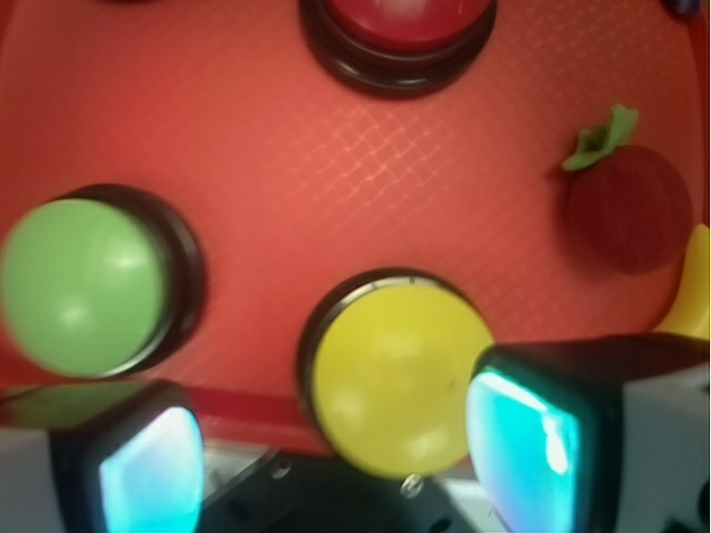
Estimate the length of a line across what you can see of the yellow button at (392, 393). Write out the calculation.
Physical span ~ 7.2 cm
Endpoints: (374, 473), (418, 285)
Apparent span = sqrt((418 - 374)**2 + (473 - 285)**2) = 193 px
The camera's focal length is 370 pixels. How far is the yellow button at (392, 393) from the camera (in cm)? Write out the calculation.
Distance = focal length * physical span / apparent span = 370 * 7.2 / 193 = 13.8 cm
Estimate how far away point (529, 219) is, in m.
0.171
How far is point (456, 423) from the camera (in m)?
0.132
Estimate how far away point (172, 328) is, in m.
0.154
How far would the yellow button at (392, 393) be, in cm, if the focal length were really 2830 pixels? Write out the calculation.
Distance = focal length * physical span / apparent span = 2830 * 7.2 / 193 = 105.6 cm
